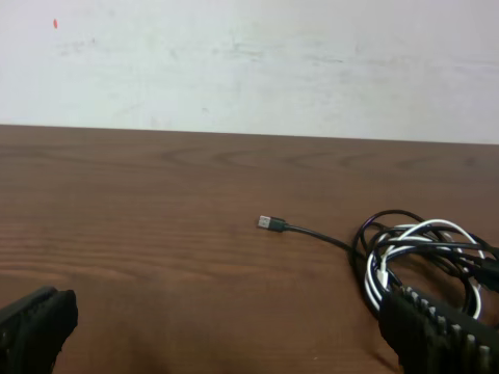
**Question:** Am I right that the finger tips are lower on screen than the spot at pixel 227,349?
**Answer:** no

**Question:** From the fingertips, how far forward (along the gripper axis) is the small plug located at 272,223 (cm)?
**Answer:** ~25.9 cm

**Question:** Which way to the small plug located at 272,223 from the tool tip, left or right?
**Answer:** right

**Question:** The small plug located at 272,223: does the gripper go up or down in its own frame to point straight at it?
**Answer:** down

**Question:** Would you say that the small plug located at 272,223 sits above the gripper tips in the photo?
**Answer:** yes

